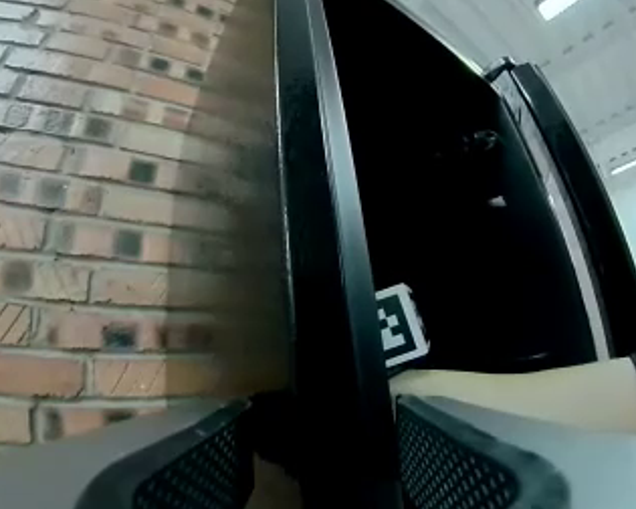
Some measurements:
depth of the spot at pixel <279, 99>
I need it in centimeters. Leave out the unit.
12.1
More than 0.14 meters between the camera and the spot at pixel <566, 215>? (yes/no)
Yes.
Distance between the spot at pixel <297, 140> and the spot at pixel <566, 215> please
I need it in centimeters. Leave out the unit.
35.3
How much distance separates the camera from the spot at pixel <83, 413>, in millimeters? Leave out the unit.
294
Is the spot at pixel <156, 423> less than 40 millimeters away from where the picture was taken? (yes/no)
No.
